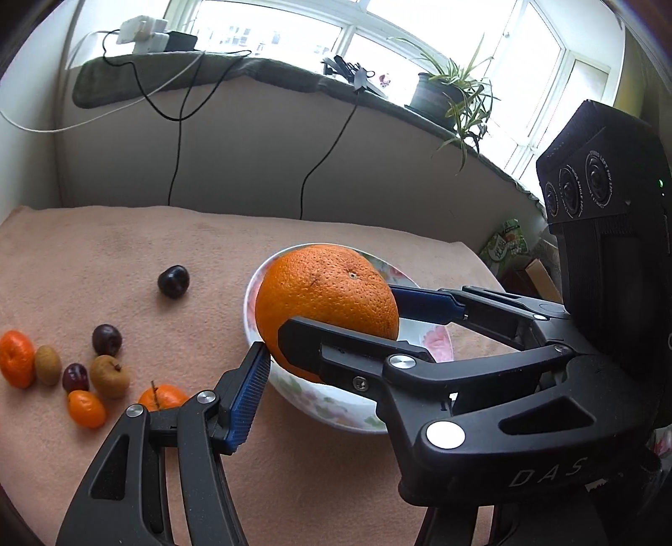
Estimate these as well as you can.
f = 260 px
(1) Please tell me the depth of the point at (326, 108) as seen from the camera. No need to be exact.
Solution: Its depth is about 36 cm.
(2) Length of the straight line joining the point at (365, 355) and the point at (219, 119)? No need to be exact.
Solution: 40 cm or so.
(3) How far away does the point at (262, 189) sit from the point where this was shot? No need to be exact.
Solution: Approximately 42 cm.
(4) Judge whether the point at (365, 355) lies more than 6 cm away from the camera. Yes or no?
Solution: Yes
